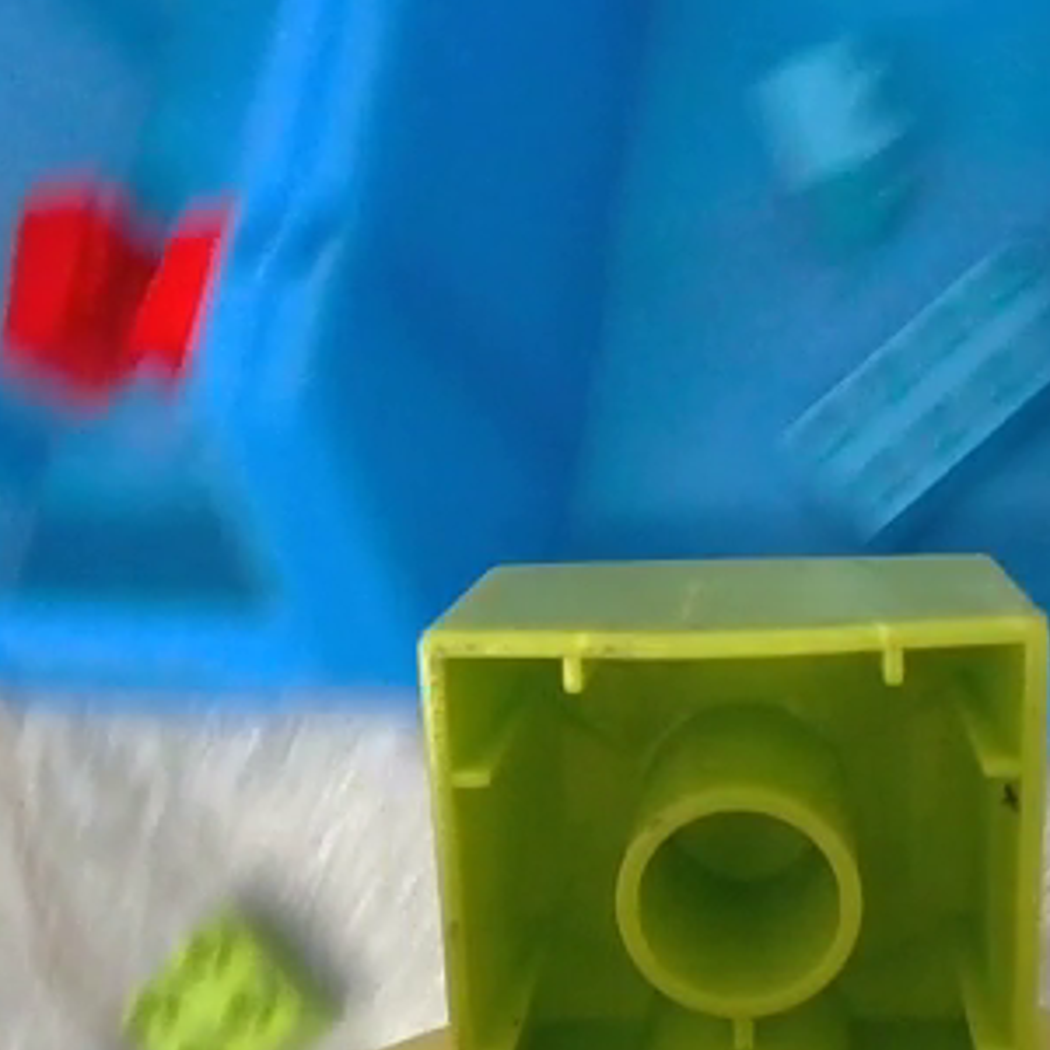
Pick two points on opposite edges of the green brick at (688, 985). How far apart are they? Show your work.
Physical size ≈ 3.0 cm
Edges: (449, 985), (1034, 985)
Size in pixels = 1034 - 449 = 585 px
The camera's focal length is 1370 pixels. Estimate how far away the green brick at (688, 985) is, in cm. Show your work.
Distance from the camera = focal length · physical size / size in pixels = 1370 · 3.0 / 585 = 7.0 cm
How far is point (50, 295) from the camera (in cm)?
34.4
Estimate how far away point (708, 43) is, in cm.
35.5
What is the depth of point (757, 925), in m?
0.079
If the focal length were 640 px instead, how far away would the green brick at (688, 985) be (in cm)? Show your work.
Distance from the camera = focal length · physical size / size in pixels = 640 · 3.0 / 585 = 3.3 cm
